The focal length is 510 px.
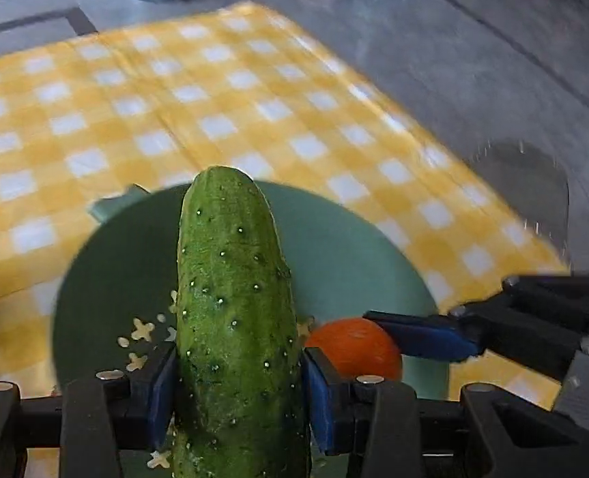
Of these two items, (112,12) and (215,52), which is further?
(112,12)

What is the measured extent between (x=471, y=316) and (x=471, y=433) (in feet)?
0.331

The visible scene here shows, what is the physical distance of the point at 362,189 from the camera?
1.412 ft

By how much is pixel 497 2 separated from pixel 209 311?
2.709 meters

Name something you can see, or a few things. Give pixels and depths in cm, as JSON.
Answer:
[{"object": "cucumber", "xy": [236, 326], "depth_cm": 12.7}]

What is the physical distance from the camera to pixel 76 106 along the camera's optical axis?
1.385ft

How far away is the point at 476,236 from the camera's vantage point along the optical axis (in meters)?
0.427

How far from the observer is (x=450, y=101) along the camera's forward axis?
1421mm

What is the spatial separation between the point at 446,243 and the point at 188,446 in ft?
1.113

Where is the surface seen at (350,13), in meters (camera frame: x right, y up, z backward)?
(0.212, 0.799, -1.685)

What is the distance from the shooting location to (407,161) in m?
0.472

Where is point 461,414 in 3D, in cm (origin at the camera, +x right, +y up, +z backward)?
(3.4, -3.5, -9.4)

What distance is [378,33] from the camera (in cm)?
161.4

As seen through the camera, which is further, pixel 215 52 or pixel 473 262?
pixel 215 52

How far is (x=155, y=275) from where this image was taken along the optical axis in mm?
291

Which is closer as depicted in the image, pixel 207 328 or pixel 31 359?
pixel 207 328

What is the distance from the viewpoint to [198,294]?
0.135 metres

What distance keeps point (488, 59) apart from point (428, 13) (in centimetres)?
34.0
